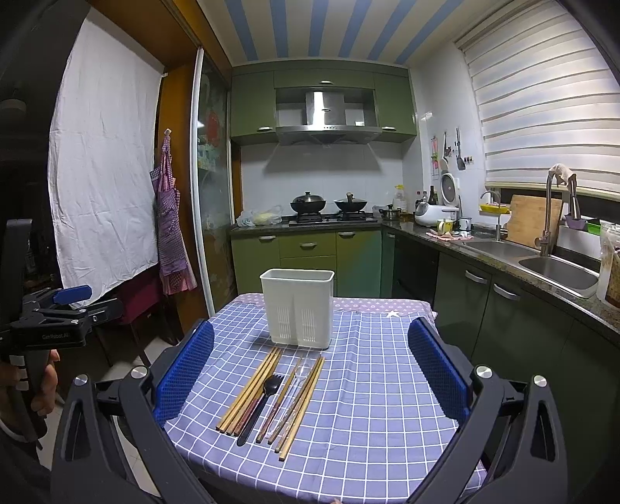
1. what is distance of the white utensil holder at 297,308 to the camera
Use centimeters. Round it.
Approximately 47 cm.
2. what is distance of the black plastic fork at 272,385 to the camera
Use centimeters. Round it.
Approximately 38 cm.
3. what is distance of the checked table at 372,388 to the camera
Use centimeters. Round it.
Approximately 36 cm.
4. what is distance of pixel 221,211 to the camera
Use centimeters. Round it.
Approximately 183 cm.
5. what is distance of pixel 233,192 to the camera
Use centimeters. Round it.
Approximately 215 cm.
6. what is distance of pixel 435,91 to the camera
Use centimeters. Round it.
Approximately 156 cm.
